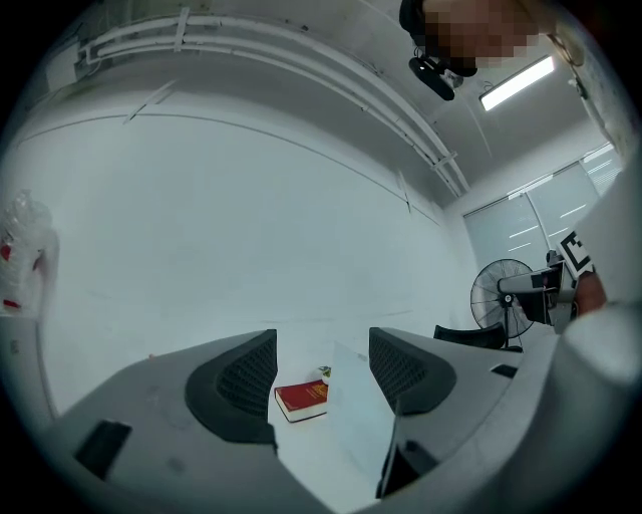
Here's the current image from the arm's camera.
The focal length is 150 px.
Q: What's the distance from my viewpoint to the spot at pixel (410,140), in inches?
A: about 47.2 inches
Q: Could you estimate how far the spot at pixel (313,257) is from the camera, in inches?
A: about 27.8 inches
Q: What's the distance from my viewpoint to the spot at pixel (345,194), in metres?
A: about 0.949 metres
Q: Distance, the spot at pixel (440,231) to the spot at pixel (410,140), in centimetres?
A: about 122.5 centimetres
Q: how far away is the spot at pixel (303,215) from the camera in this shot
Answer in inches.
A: about 29.3 inches
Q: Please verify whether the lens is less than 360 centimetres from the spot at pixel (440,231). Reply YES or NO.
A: YES
